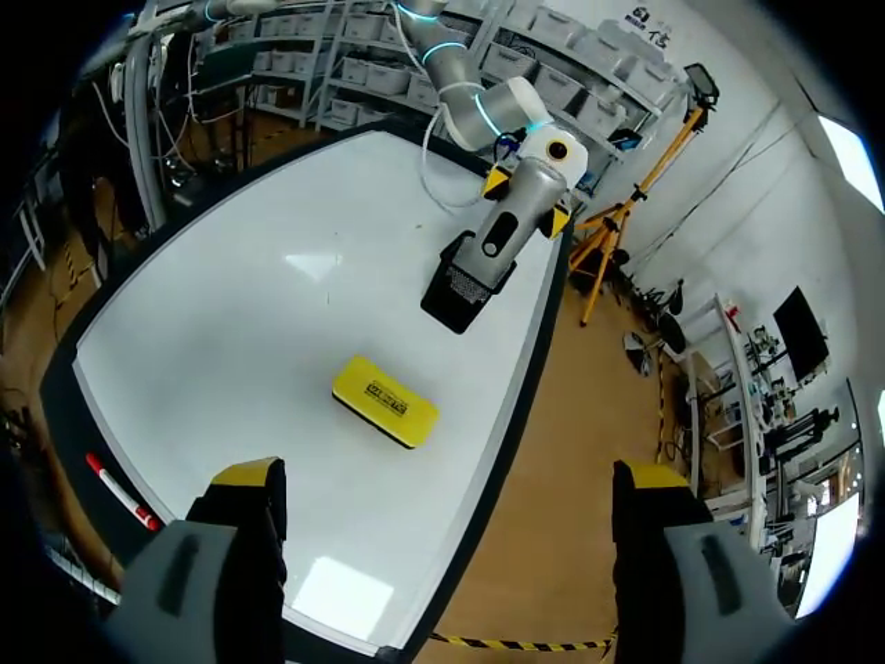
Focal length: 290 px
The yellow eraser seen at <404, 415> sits 281mm from the camera.
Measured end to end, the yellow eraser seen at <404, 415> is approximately 106mm.
